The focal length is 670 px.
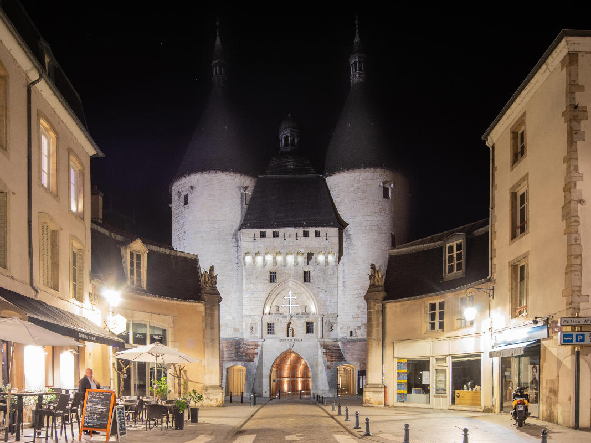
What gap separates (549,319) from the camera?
17.5 metres

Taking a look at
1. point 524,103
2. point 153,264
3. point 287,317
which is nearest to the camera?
point 524,103

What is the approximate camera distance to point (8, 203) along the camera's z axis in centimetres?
1485

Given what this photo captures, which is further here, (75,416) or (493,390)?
(493,390)

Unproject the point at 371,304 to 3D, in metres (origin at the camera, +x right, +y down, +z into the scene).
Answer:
(3.67, 4.00, 32.02)

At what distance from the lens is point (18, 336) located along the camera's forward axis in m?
11.7

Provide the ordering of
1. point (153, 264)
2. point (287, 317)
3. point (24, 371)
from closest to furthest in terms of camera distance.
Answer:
point (24, 371), point (153, 264), point (287, 317)

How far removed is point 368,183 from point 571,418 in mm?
37399

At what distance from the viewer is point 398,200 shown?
176 ft

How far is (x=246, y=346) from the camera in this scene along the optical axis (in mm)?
51289

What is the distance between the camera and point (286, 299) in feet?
170

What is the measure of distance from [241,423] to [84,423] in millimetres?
8532

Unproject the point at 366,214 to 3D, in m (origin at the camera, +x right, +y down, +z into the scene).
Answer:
(5.60, -0.59, 52.32)

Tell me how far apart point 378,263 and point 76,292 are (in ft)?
110

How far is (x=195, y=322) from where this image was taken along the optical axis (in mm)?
31723

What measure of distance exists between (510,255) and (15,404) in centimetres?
1568

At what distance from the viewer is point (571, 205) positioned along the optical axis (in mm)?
16834

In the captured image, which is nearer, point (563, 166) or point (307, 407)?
point (563, 166)

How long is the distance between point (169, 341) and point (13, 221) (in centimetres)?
1600

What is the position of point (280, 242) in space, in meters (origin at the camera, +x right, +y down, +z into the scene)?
(-1.18, 1.67, 52.27)

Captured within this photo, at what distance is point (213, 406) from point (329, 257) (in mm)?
22468

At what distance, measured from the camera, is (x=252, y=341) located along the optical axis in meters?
51.3

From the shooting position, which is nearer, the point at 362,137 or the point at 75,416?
the point at 75,416
